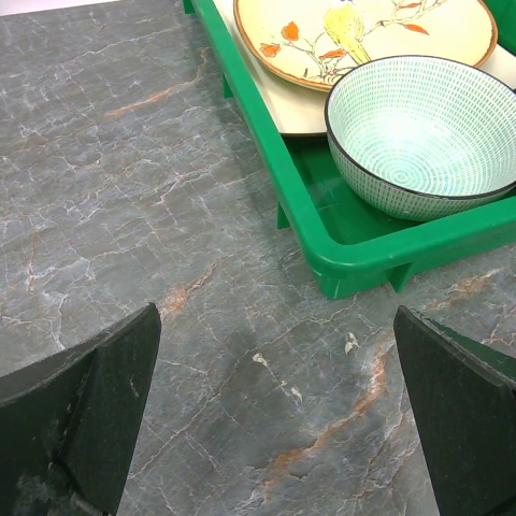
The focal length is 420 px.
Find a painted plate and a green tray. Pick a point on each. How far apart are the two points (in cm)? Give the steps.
Painted plate: at (310, 42), depth ≈ 32.2 cm
Green tray: at (357, 249), depth ≈ 17.5 cm
Offset across the image ≈ 16.4 cm
Depth offset = 32.2 - 17.5 = 14.7 cm
Total distance = √(offset across the image² + depth offset²) = √(16.4² + 14.7²) = 22.0 cm
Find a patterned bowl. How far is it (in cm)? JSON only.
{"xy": [431, 139], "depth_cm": 25.9}
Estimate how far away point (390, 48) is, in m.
0.320
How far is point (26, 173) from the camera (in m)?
0.278
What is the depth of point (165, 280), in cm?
23.7
